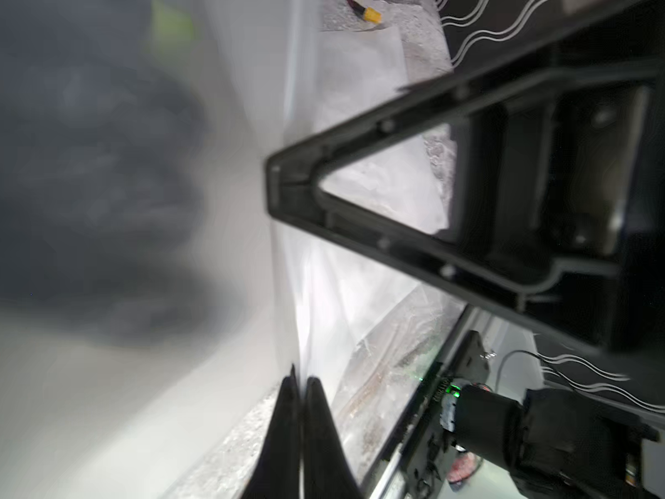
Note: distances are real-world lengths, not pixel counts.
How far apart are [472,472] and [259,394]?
29.2 cm

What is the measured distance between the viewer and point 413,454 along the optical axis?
0.970 feet

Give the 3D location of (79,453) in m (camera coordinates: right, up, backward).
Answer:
(-0.119, -0.090, -0.123)

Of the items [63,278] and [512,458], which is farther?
[512,458]

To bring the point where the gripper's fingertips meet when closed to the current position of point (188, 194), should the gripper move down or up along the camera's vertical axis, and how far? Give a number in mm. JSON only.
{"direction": "up", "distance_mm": 76}

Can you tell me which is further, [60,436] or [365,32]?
[365,32]

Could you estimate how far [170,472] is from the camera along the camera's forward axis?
5.93 inches

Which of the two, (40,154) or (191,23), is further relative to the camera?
(191,23)

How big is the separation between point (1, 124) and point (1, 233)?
0.04 m

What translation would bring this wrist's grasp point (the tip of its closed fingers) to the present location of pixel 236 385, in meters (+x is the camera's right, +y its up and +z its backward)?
(-0.052, -0.036, -0.081)

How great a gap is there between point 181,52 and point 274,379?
0.20 m

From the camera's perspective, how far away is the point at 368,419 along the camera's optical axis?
0.27 m

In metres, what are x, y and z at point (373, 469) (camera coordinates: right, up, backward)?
(0.036, -0.188, -0.270)

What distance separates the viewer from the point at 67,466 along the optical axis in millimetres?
120

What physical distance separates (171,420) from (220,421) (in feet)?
0.10

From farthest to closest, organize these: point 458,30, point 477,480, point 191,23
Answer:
point 458,30 > point 477,480 > point 191,23

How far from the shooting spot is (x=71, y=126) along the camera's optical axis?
0.12m

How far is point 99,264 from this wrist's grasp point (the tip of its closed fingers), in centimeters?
11.6

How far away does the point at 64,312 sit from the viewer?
0.12 metres

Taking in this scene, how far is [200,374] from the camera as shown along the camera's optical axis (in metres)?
0.16

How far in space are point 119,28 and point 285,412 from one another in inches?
7.33

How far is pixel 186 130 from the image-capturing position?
0.15m

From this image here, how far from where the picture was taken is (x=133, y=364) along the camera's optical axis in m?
0.14

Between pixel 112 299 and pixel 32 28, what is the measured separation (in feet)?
0.40

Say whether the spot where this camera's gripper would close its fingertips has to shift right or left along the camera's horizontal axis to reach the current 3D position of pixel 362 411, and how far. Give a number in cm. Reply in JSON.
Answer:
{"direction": "right", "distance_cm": 3.5}

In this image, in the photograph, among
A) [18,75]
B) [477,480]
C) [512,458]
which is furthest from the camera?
[477,480]

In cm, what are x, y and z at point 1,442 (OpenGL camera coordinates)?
(-13.8, -7.5, -10.5)
